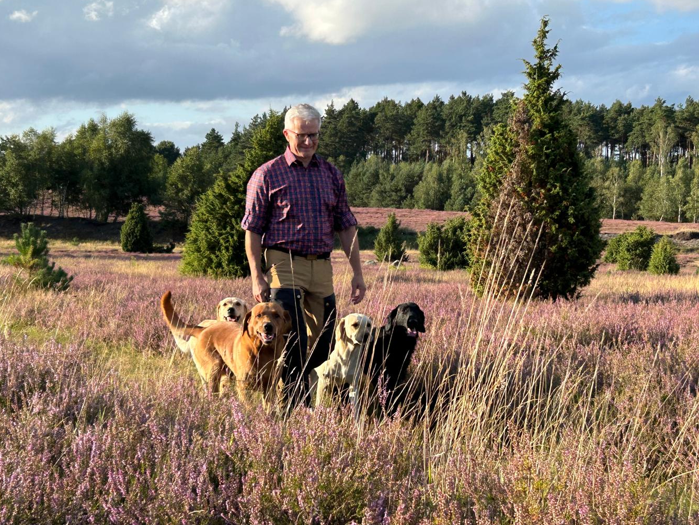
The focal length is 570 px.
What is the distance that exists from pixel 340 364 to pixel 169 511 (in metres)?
2.13

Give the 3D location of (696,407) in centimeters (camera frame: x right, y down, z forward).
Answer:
(198, 83, 324)

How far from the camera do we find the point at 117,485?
218 centimetres

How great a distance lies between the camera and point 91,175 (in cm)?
5230

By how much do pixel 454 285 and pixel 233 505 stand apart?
989cm

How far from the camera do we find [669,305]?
27.5 ft

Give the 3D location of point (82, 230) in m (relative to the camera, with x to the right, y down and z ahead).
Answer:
(-22.46, -2.70, 47.76)

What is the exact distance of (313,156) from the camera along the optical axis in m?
3.98

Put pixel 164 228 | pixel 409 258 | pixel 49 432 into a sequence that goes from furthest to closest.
pixel 164 228 → pixel 409 258 → pixel 49 432

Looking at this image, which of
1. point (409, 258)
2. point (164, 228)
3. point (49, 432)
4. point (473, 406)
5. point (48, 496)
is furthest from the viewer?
point (164, 228)

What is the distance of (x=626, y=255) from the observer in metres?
23.0

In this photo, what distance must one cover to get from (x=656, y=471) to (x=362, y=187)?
72.5 meters

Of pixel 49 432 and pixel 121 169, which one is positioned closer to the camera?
pixel 49 432

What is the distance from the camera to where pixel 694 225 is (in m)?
49.3

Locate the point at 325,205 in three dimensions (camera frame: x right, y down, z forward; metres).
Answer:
(-0.17, -0.41, 4.04)

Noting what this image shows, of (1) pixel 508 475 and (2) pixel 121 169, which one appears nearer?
(1) pixel 508 475

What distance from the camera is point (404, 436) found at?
10.0ft

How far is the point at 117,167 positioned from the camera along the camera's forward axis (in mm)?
54560

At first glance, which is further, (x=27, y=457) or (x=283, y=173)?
(x=283, y=173)

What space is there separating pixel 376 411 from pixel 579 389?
5.73 ft

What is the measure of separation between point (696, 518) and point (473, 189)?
61793mm

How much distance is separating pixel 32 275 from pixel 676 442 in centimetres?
956

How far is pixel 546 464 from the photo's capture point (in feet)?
8.60
